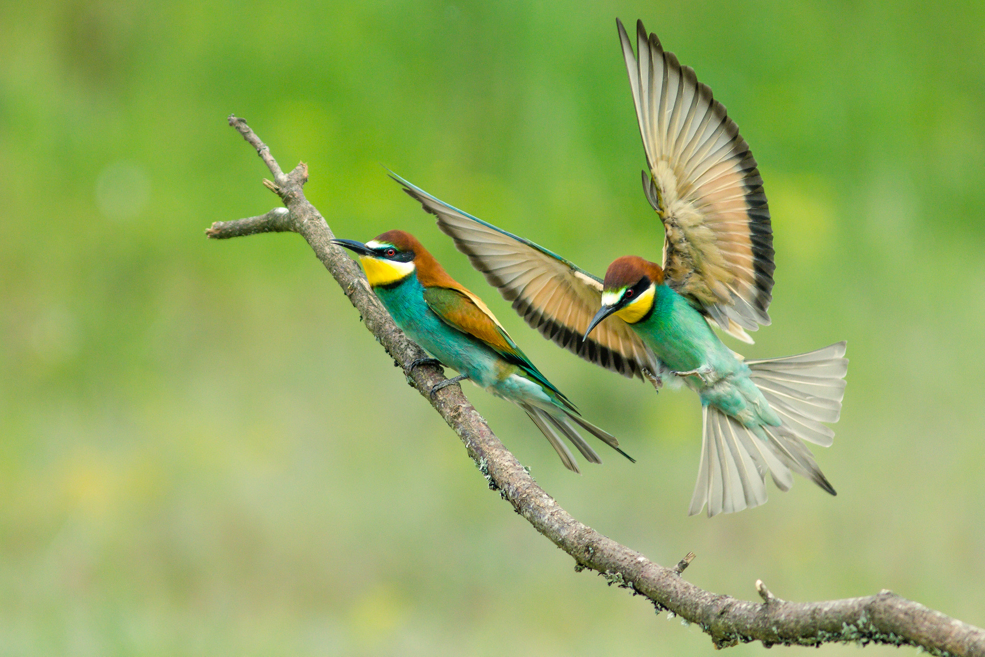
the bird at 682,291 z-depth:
934 mm
